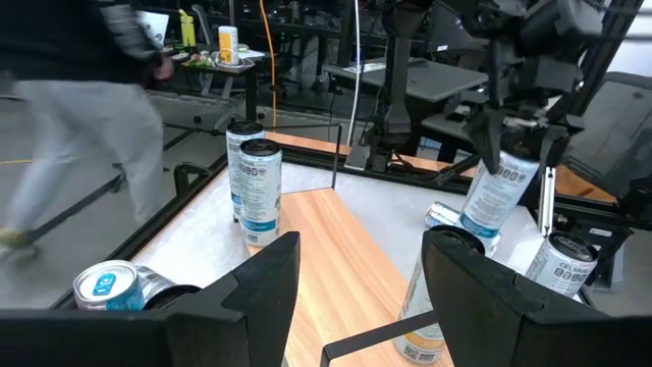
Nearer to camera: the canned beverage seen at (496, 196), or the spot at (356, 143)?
the canned beverage seen at (496, 196)
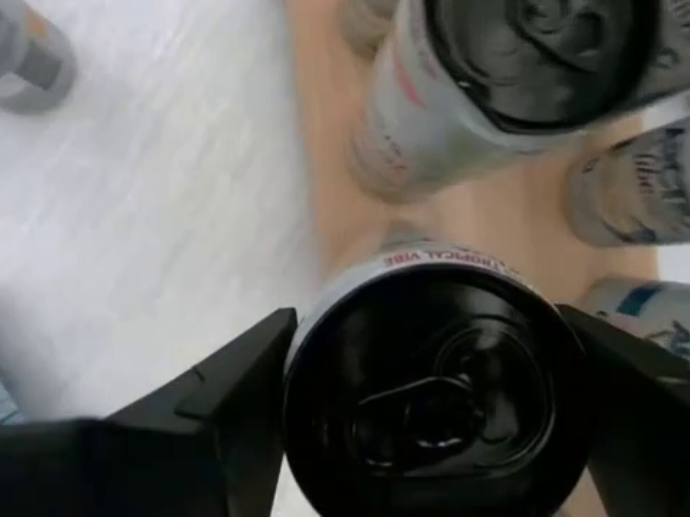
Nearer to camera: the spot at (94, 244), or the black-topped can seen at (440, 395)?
the black-topped can seen at (440, 395)
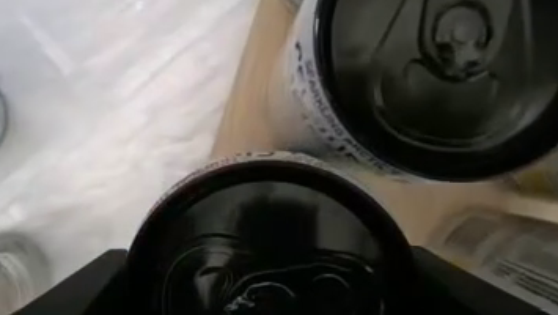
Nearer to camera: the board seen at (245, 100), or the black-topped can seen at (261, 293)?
the black-topped can
